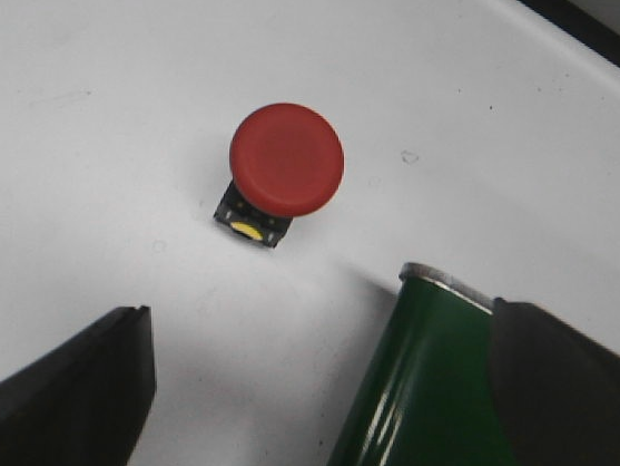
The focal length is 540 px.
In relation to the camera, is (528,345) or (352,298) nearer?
(528,345)

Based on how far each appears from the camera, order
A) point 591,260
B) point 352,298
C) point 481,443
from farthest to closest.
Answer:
point 591,260 → point 352,298 → point 481,443

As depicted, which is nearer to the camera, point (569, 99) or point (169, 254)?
point (169, 254)

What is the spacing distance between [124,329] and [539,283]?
23.4 cm

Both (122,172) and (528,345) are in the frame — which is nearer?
(528,345)

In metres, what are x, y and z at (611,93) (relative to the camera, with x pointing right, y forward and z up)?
(0.173, 0.310, 0.080)

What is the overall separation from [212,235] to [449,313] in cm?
11.1

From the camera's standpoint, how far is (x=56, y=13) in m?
0.245

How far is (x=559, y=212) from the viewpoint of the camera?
0.946 feet

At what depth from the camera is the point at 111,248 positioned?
23.4 cm

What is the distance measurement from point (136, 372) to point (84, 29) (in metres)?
0.197

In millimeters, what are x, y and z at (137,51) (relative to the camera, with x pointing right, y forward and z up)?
(-79, 251, 83)

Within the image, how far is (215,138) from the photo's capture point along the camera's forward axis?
25.2 cm

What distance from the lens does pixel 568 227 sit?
288mm

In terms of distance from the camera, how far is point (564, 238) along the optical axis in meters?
0.286

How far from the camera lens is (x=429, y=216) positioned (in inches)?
10.65

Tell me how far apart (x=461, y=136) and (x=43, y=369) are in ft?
0.793

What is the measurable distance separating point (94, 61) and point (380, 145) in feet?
0.453

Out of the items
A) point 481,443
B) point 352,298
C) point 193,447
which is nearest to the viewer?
point 481,443

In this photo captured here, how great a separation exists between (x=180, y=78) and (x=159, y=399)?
0.142 meters

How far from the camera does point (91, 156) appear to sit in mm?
238

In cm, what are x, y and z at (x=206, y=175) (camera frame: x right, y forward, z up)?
(-4.7, 24.9, 2.6)

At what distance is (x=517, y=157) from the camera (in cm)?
28.8
